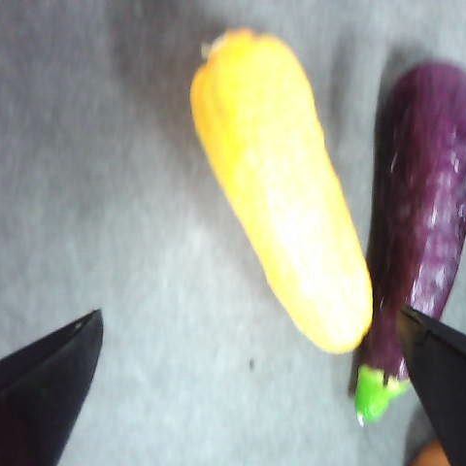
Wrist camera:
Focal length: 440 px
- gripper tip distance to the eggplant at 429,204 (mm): 105
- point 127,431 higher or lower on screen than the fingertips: lower
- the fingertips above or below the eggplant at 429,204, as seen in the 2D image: below
